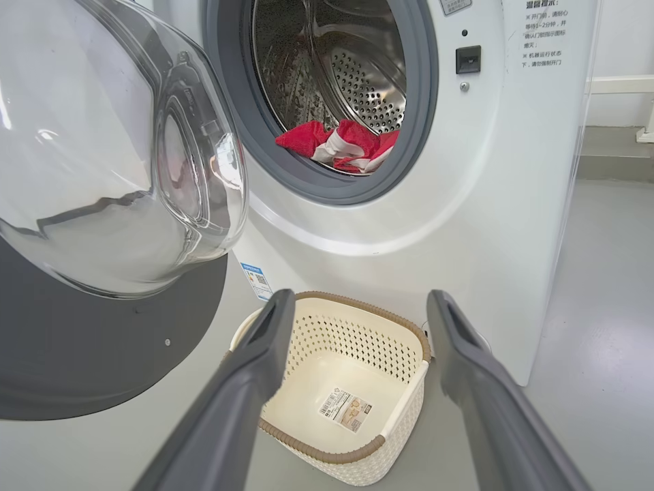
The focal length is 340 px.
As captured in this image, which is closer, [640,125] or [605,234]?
[605,234]

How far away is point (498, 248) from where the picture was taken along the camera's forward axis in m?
0.369

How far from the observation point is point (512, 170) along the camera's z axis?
311mm

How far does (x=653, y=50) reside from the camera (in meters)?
0.763

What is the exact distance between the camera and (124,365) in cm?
30.1

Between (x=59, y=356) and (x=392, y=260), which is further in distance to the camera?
(x=392, y=260)

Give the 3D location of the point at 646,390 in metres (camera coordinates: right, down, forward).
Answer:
(0.462, 0.211, 0.444)

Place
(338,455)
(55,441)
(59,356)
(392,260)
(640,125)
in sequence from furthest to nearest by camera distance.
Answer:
(640,125)
(55,441)
(392,260)
(338,455)
(59,356)

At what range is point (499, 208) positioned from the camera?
34.1cm

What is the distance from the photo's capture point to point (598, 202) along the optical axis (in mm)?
794

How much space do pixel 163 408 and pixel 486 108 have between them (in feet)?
2.389

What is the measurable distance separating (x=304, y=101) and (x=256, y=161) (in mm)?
204

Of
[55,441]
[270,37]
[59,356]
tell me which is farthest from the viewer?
[55,441]

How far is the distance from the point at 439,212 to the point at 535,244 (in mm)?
111

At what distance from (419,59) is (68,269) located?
0.356 metres

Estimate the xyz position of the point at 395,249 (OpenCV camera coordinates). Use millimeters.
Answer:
(95, 6, 465)

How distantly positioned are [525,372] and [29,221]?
1.894 feet

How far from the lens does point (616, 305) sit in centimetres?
56.3

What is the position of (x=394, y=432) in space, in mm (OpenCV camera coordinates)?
(76, 214, 380)

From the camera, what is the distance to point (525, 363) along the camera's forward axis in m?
0.452

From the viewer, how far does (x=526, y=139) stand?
0.289 metres

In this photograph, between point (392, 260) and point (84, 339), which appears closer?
point (84, 339)

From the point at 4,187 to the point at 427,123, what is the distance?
1.176 ft
